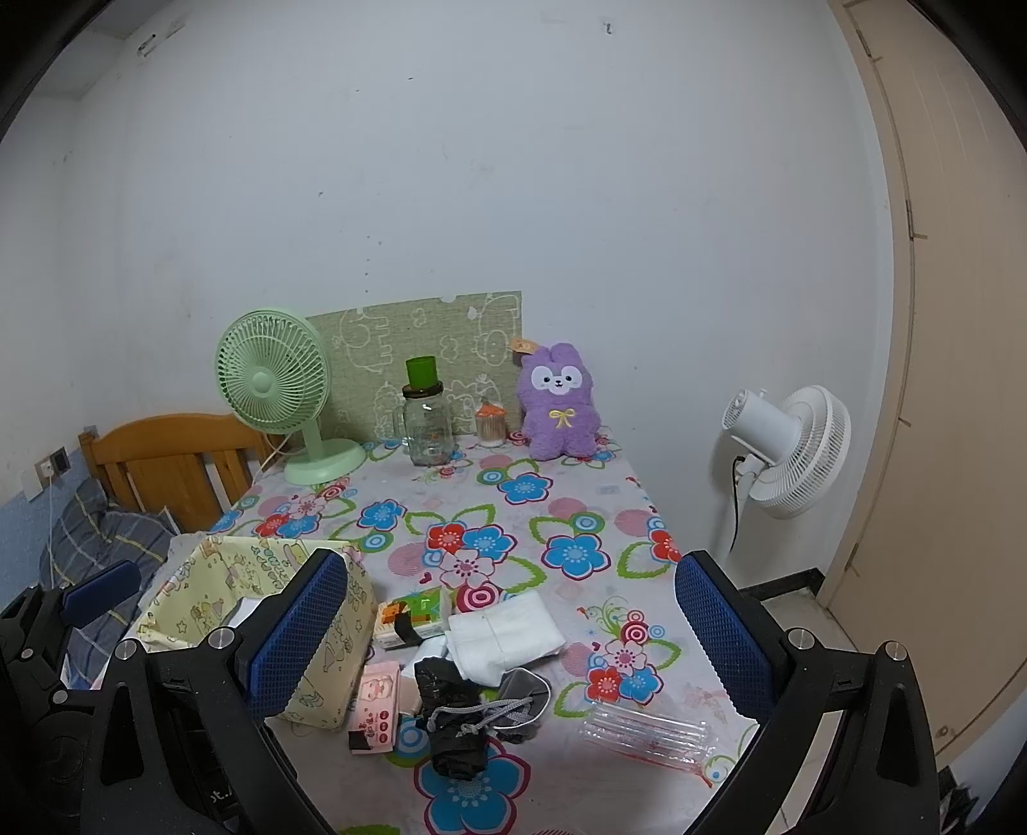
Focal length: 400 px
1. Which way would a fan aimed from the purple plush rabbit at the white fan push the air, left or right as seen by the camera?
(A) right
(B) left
(A) right
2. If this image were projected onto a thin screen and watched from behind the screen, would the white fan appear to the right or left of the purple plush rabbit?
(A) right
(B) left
(B) left
